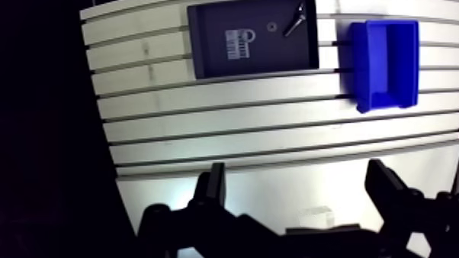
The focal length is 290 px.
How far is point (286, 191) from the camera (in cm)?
59.0
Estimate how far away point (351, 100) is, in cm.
53.0
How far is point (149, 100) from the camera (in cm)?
52.0
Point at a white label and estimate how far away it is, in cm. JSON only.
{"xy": [239, 43], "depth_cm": 48.0}
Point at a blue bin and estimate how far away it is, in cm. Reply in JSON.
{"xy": [385, 52], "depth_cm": 49.2}
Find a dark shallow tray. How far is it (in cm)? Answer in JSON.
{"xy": [217, 23], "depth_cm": 46.6}
